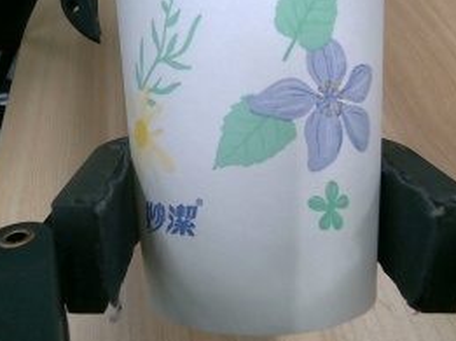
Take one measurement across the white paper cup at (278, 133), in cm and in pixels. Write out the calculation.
True size ≈ 5.2 cm
Opposite edges: (130, 133), (380, 133)
Size in the image = 380 - 130 = 250 px
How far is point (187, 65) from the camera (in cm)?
7.0
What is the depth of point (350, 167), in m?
0.074
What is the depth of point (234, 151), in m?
0.070
